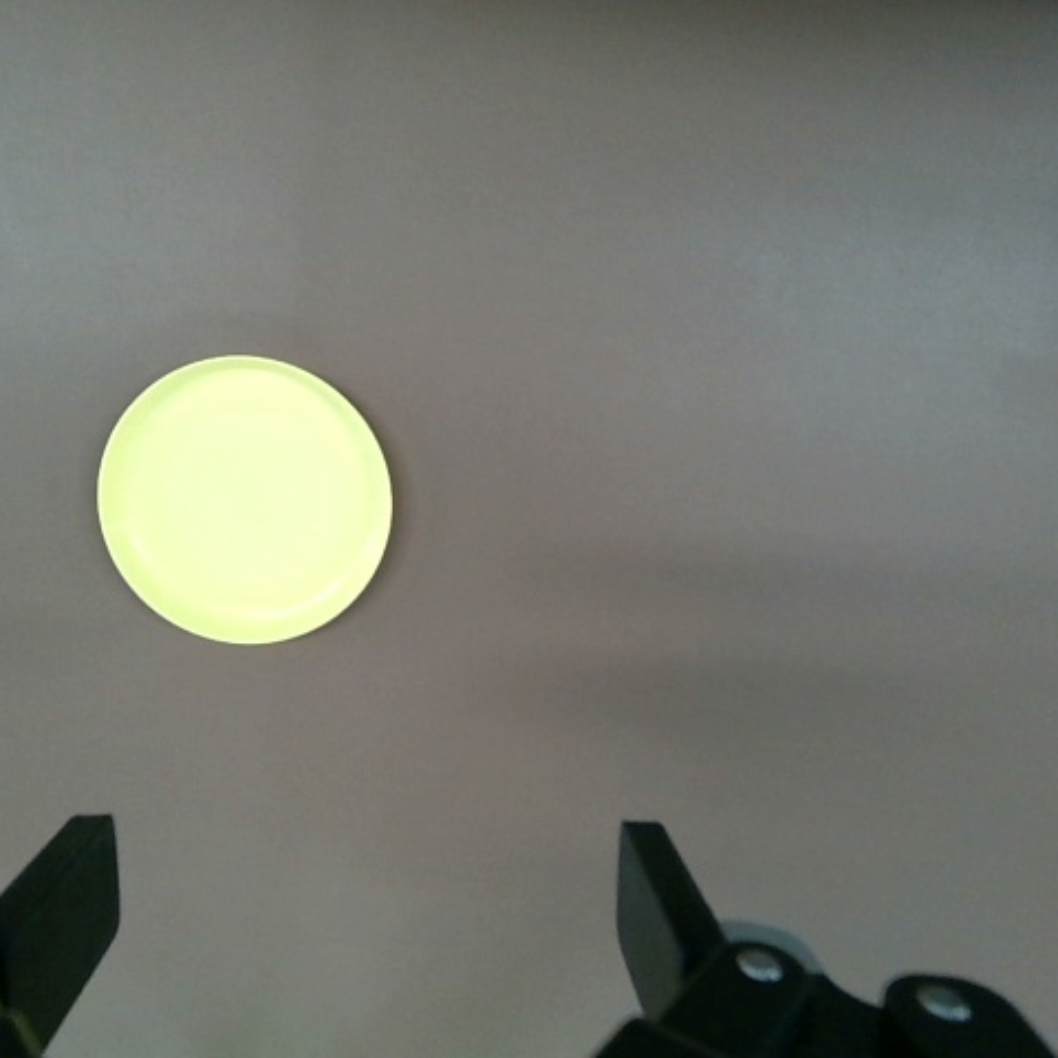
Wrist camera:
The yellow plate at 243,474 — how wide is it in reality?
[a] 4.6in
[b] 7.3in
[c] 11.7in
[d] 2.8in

b

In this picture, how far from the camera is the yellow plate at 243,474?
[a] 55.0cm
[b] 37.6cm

a

